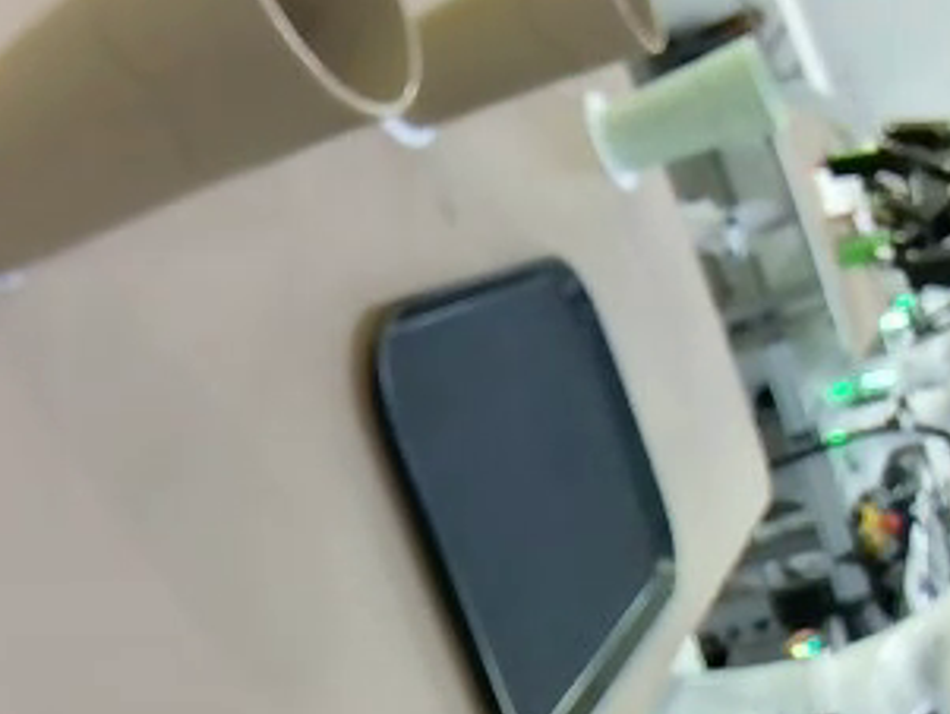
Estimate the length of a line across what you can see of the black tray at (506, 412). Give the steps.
True size ≈ 26.1 cm
Edges: (459, 289), (607, 686)
Size in pixels = √((607 − 459)² + (686 − 289)²) = 424 px
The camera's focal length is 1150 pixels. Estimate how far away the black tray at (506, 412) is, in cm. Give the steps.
Distance = focal length × true size ÷ size in pixels = 1150 × 26.1 ÷ 424 = 70.8 cm
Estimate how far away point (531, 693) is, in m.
0.63
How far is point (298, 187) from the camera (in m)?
0.56
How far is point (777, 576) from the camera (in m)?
2.88
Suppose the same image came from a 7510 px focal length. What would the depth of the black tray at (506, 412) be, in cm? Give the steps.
Distance = focal length × true size ÷ size in pixels = 7510 × 26.1 ÷ 424 = 462.3 cm
